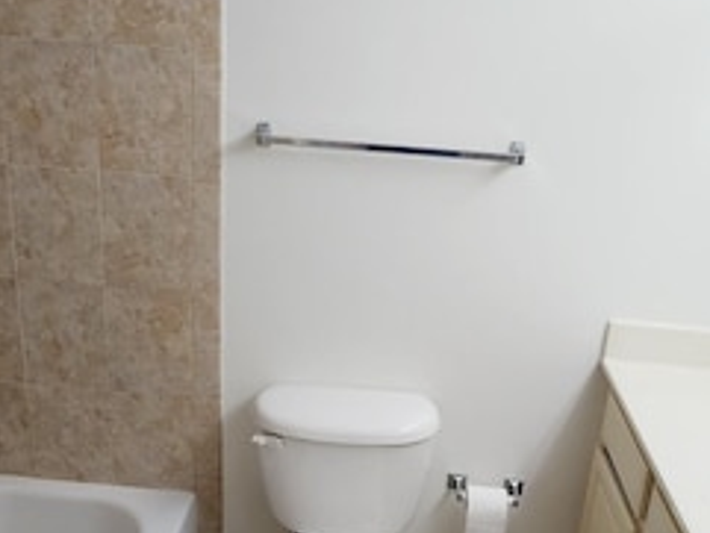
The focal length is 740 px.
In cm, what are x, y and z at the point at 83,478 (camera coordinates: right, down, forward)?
(-74, 58, 205)

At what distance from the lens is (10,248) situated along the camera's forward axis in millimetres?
1837

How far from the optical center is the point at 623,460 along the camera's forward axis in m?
1.65

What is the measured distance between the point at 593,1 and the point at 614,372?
864 millimetres

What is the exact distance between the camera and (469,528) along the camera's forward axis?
189 centimetres

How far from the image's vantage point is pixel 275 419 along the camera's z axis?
1791 mm

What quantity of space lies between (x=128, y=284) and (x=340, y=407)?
0.61 metres

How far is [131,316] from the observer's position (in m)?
1.88

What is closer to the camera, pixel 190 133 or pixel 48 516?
pixel 190 133

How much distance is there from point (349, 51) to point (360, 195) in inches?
13.1

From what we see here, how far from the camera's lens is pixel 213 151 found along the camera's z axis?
5.68 feet

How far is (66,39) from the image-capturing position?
65.5 inches

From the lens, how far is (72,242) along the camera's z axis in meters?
1.82

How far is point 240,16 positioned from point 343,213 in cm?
51

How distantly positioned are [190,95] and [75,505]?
1141mm

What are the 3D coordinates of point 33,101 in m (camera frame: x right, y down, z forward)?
(-0.74, -0.39, 1.72)

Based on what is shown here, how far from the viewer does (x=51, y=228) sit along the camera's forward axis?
1.81 meters

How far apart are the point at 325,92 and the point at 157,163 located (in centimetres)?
43

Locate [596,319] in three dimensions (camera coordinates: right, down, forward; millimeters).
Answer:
(599, 129, 1809)

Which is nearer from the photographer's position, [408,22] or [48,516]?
[408,22]

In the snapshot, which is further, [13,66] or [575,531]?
[575,531]
